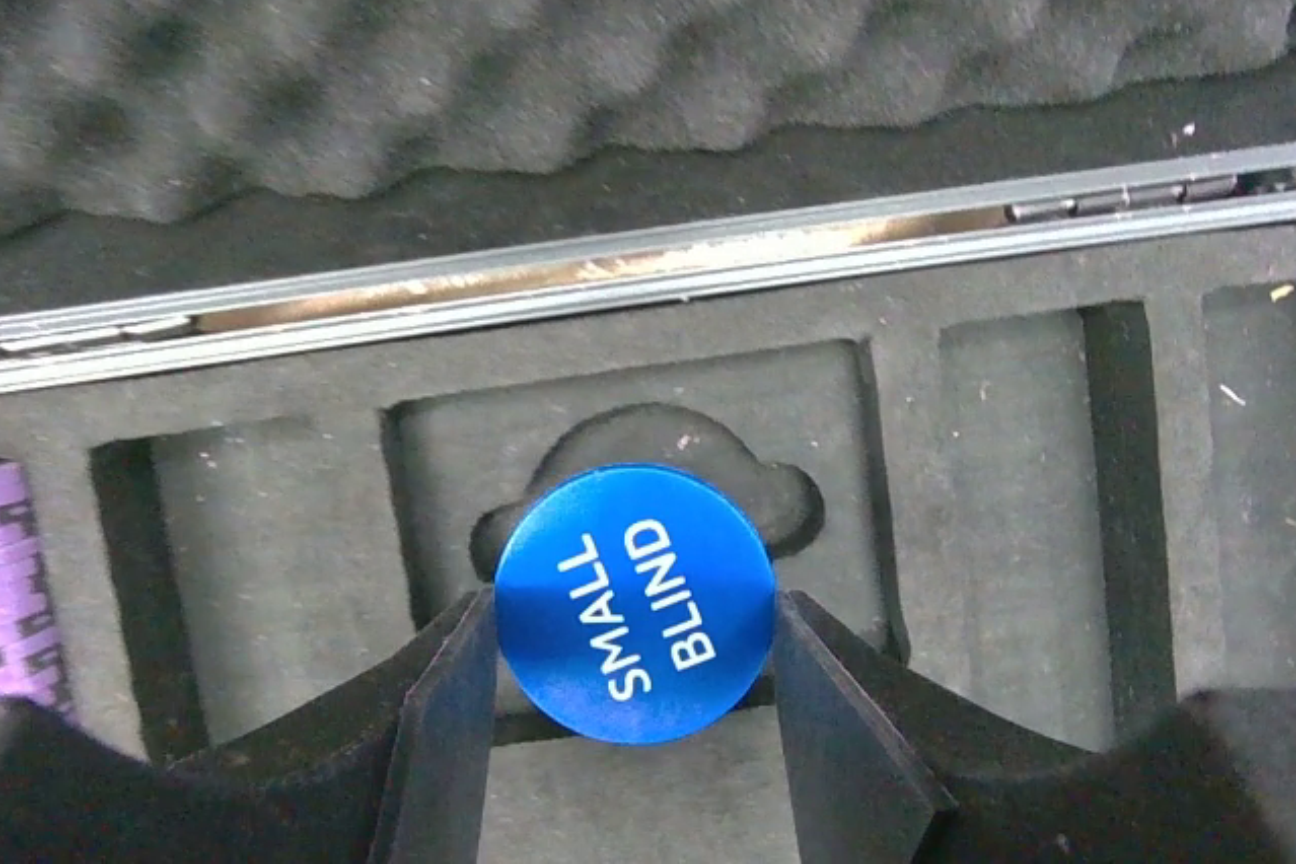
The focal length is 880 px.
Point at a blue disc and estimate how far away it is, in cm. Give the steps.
Position in the image: (633, 581)
Endpoints: (635, 465), (635, 743)
Span in pixels = 743 − 465 = 278 px
True span ≈ 4.8 cm
Distance from the camera = focal length × true span / span in pixels = 880 × 4.8 / 278 = 15.2 cm
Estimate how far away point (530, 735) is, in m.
0.169
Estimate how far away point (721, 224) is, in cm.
15.3
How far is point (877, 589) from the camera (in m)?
0.179
